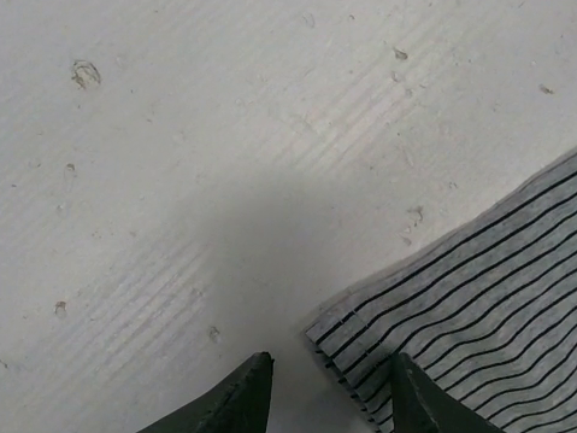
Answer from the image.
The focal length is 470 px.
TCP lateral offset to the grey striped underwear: 8.3 centimetres to the right
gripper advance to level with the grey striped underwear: 1.9 centimetres
